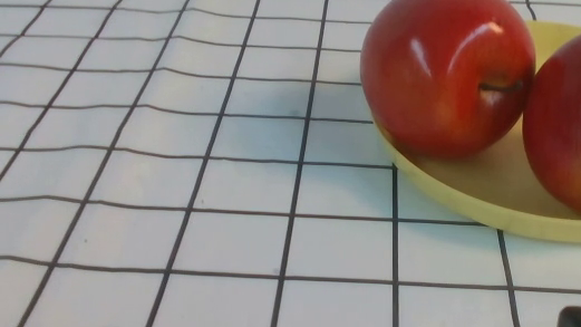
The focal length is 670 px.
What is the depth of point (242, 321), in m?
0.273
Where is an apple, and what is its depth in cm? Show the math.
Location: (447, 60)
Opposite edges: (360, 69), (534, 69)
Size in the image = 534 - 360 = 174 px
Real size ~ 8.1 cm
Distance = focal length * real size / size in the image = 670 * 8.1 / 174 = 31.2 cm
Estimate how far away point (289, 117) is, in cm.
38.3
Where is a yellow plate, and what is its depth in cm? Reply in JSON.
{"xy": [494, 189], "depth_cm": 33.3}
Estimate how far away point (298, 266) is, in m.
0.297
